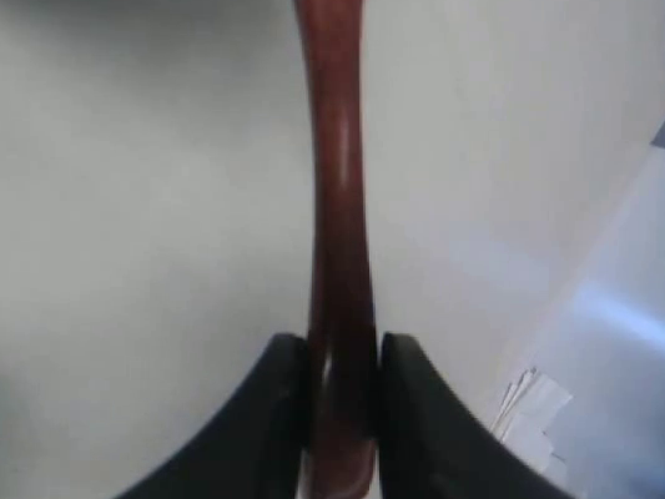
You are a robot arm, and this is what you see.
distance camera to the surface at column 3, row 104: 15.5 centimeters
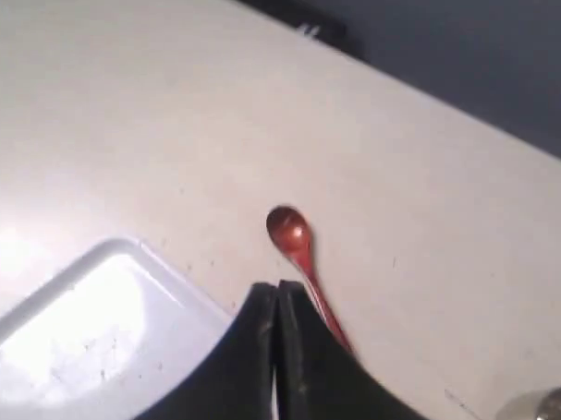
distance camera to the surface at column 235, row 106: 55.2 centimeters
